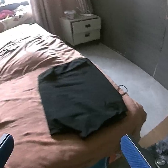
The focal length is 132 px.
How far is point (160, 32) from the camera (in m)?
0.928
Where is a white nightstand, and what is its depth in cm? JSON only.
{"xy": [83, 29], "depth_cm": 155.2}
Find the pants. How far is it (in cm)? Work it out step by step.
Location: (79, 99)
Endpoints: (44, 112), (112, 85)
Span in pixels = √((112 − 44)² + (112 − 85)²) = 73 px
Real span ≈ 24.6 cm
Distance = focal length × real span ÷ span in pixels = 132 × 24.6 ÷ 73 = 44.5 cm
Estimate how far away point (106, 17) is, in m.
1.542
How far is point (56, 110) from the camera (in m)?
0.401
